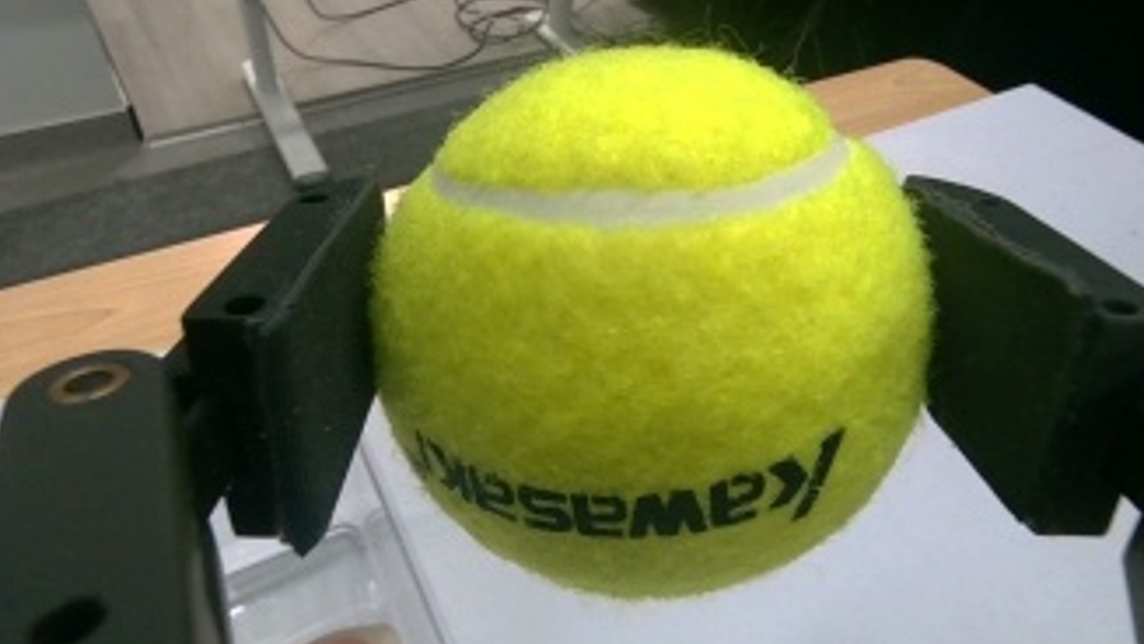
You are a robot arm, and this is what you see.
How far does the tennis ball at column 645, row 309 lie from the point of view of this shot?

Estimated at 7.8 cm.

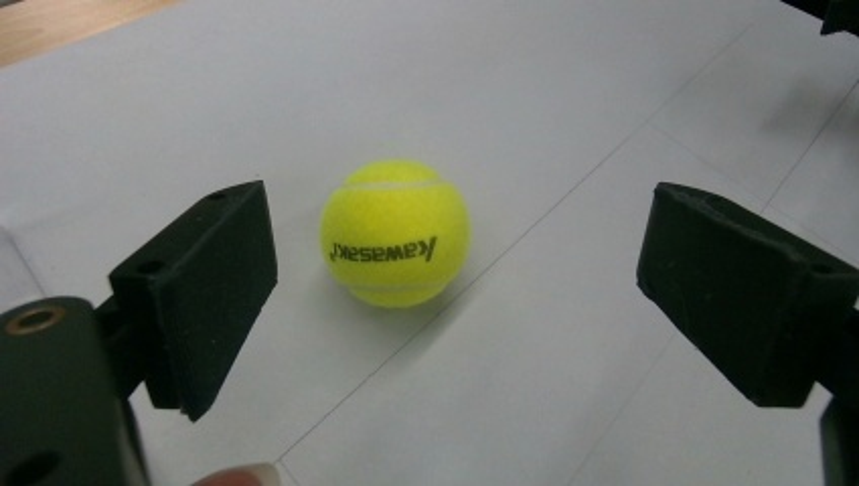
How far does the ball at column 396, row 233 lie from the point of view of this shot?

Estimated at 17.0 cm.

